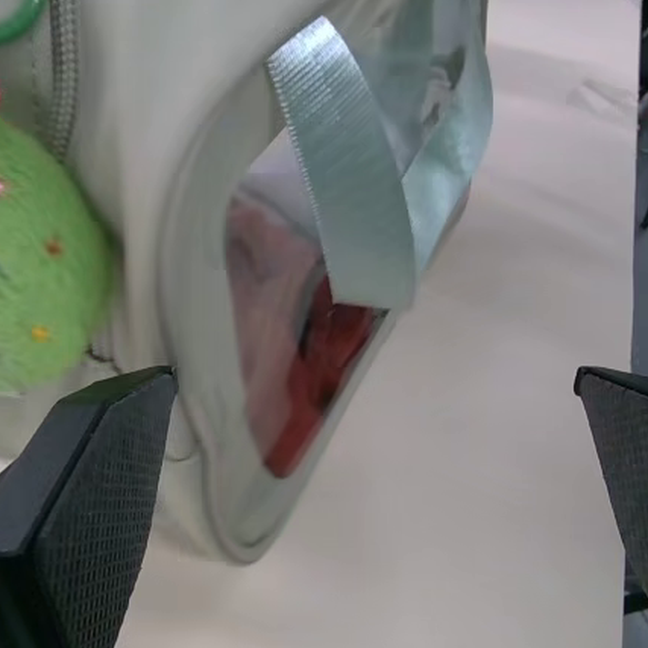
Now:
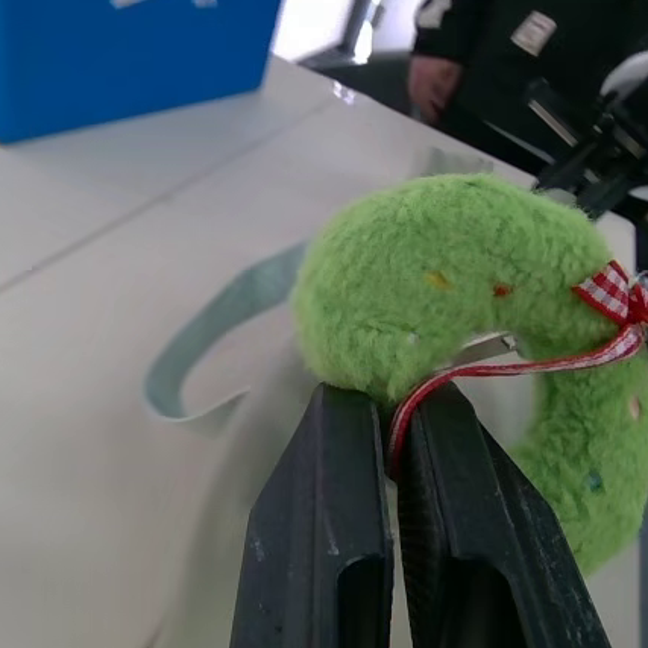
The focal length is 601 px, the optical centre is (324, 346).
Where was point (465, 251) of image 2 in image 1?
moved
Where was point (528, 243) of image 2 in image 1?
moved
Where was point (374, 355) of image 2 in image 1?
moved
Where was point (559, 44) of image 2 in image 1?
out of view
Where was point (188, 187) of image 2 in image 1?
hidden
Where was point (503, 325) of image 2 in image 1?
moved
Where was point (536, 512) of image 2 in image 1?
on the gripper
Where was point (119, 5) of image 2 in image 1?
out of view
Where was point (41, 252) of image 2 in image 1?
out of view
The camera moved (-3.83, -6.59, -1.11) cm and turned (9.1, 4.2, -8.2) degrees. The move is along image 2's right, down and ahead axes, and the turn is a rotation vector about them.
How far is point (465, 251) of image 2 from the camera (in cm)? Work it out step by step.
Match in image 1: it moved, so can't triangulate
Depth ≈ 8.7 cm
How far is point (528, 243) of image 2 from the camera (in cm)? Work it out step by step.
Match in image 1: it moved, so can't triangulate
Depth ≈ 8.8 cm
